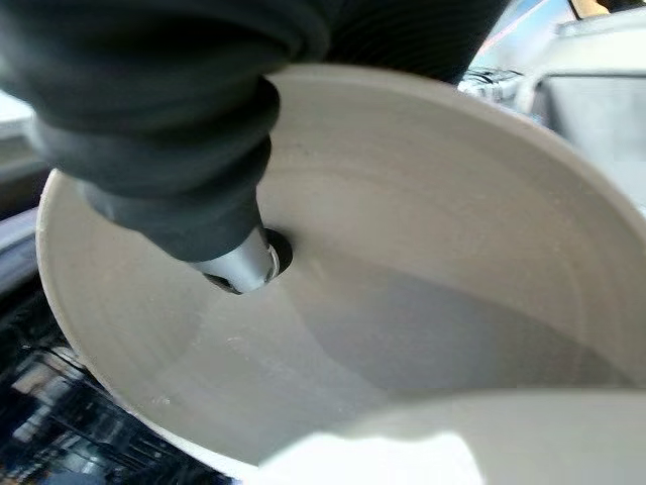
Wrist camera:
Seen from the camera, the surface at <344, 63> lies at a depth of 2.7 inches.
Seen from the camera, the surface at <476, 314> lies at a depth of 5.9 inches.
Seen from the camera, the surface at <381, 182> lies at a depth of 5.0 inches.
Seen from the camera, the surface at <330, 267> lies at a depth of 6.5 inches.
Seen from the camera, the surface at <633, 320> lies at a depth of 4.0 inches.
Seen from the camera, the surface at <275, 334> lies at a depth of 7.1 inches.
